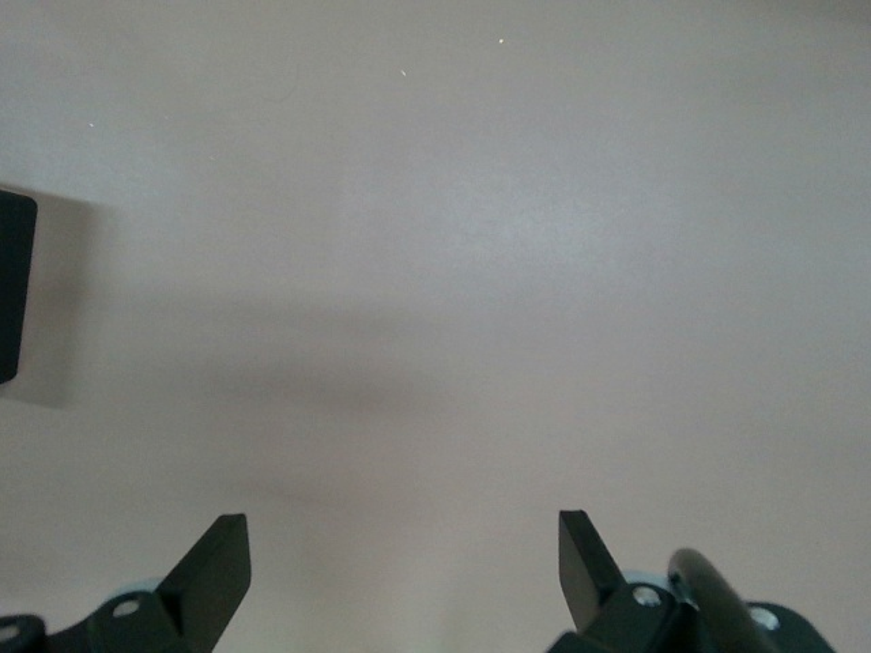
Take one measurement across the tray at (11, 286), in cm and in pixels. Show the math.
Real span ~ 21.2 cm
Edge pixels: (19, 193), (19, 367)
Span in pixels = 367 - 193 = 174 px
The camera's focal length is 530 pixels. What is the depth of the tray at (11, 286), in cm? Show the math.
Distance from the camera = focal length * real span / span in pixels = 530 * 21.2 / 174 = 64.6 cm
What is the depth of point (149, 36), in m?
0.594
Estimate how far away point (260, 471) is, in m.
0.659
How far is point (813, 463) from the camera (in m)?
0.655
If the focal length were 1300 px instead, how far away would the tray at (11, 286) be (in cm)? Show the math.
Distance from the camera = focal length * real span / span in pixels = 1300 * 21.2 / 174 = 158.4 cm
